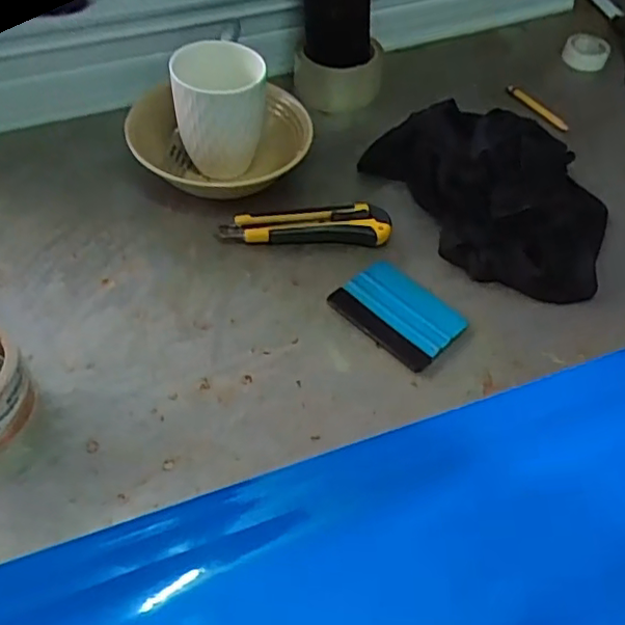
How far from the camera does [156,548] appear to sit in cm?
38.3

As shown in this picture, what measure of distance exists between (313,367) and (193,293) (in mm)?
120

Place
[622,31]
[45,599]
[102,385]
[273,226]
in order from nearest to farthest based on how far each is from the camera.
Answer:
[45,599], [102,385], [273,226], [622,31]

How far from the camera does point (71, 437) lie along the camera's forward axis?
17.20 inches

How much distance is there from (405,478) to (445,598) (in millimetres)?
78

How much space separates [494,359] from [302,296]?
165 millimetres

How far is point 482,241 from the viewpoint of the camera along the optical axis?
55.7cm

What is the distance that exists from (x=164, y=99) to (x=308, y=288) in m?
0.21

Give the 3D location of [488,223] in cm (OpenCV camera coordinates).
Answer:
(15.5, -7.8, 55.9)

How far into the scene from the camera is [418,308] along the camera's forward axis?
1.726 feet

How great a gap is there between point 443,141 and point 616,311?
8.48 inches

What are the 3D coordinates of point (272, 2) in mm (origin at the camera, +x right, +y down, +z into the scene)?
(-43, -333, 684)

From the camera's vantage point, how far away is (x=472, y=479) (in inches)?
17.47

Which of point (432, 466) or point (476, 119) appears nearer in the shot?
point (432, 466)

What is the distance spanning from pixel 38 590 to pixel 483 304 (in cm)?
38.4

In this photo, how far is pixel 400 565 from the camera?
1.325 feet

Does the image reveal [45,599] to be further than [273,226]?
No

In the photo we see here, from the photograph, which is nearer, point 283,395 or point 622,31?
point 283,395

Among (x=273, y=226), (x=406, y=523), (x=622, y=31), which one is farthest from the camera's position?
(x=622, y=31)

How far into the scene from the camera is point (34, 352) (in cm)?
47.6

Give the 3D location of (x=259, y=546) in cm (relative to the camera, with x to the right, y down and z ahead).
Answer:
(-3.3, 14.6, 39.7)

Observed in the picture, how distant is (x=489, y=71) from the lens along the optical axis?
3.027 ft

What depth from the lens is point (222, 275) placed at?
1.771 ft
